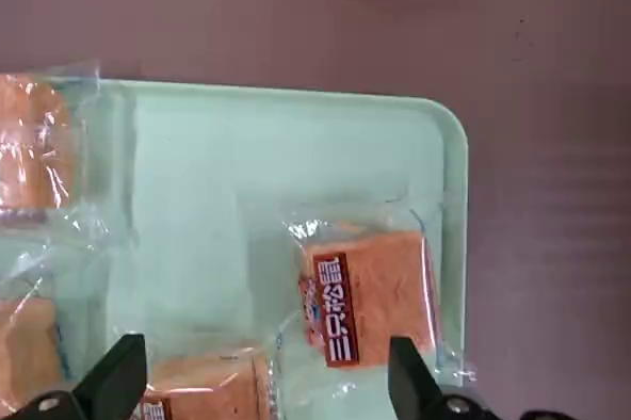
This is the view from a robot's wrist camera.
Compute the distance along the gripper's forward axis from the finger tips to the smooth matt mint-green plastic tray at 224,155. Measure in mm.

Approximately 127 mm.

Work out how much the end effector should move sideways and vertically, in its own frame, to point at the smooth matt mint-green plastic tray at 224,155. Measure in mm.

Move 38 mm left and 70 mm up.

